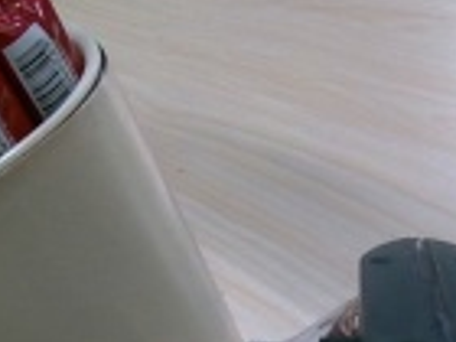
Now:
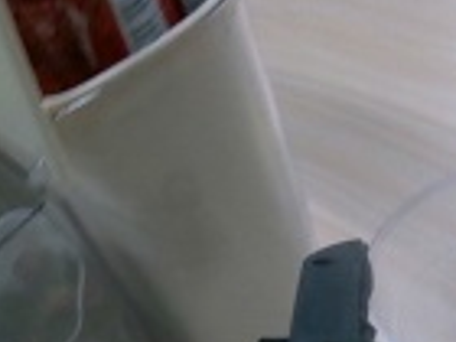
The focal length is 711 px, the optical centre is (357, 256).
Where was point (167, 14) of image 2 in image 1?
[13, 125]
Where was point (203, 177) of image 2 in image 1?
[77, 302]
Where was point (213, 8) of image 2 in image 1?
[72, 110]
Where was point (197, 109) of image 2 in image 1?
[58, 230]
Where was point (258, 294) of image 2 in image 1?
out of view
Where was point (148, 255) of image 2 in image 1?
out of view
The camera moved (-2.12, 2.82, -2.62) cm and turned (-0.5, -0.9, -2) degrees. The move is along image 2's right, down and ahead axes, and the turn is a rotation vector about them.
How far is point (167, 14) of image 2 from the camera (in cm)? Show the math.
Same point in image 1: (13, 125)
Lens distortion: small
With the camera's turn undone = (13, 125) rotated by (0.5, 0.9, 2) degrees = (31, 108)
Disparity in x = 31 − 167 = -136 px
Pixels from centre = 31 − 357 = -326 px
Depth = (focal length × move right − pixels from centre × move ahead) / disparity = (711 × (-2.12) − (-326) × (-2.62)) / (-136) = (-1507.32 − 854.12) / (-136) = -2361.44 / (-136) = 17.4 cm
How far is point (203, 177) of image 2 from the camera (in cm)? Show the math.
Same point in image 1: (77, 302)
Lens distortion: small
With the camera's turn undone = (77, 302) rotated by (0.5, 0.9, 2) degrees = (89, 286)
Disparity in x = 89 − 203 = -114 px
Pixels from centre = 89 − 357 = -268 px
Depth = (focal length × move right − pixels from centre × move ahead) / disparity = (711 × (-2.12) − (-268) × (-2.62)) / (-114) = (-1507.32 − 702.16) / (-114) = -2209.48 / (-114) = 19.4 cm
